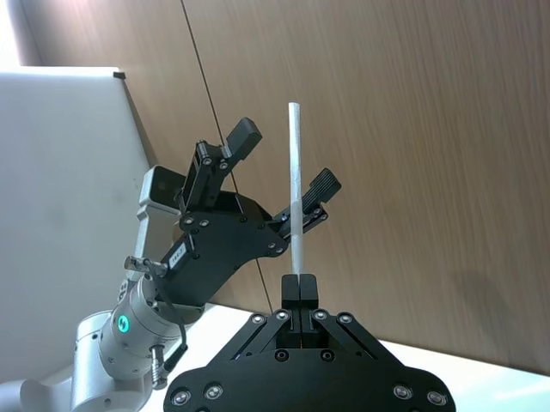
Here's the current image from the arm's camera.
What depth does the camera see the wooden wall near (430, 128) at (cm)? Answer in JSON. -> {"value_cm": 41.6}
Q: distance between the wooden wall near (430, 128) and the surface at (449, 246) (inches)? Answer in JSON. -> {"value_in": 6.2}
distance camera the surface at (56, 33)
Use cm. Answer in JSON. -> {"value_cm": 117.6}
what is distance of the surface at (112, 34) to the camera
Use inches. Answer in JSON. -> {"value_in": 35.5}
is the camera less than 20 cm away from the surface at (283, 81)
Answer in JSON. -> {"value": false}
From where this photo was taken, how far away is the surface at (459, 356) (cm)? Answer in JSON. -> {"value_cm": 47.9}
